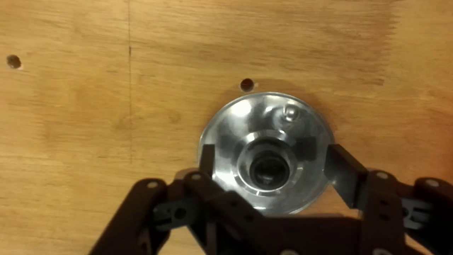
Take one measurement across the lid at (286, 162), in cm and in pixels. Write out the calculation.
Physical size ≈ 9.8 cm
Edge pixels: (218, 111), (323, 190)
Size in the image = √((323 - 218)² + (190 - 111)²) = 131 px
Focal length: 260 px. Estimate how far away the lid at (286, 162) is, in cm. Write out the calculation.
Distance from the camera = focal length × physical size / size in the image = 260 × 9.8 / 131 = 19.5 cm
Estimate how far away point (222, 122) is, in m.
0.183
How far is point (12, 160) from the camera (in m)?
0.201
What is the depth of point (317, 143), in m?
0.183
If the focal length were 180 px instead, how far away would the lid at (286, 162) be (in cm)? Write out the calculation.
Distance from the camera = focal length × physical size / size in the image = 180 × 9.8 / 131 = 13.5 cm
